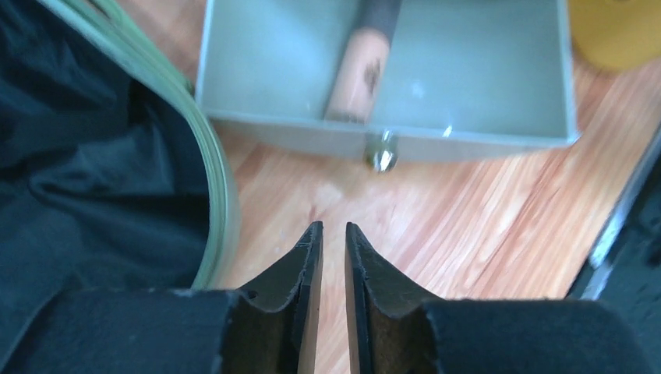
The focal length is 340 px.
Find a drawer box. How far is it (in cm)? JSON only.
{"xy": [475, 97], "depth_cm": 25.8}
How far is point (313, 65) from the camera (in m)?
0.264
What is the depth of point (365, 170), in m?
0.273
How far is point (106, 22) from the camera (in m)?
0.147
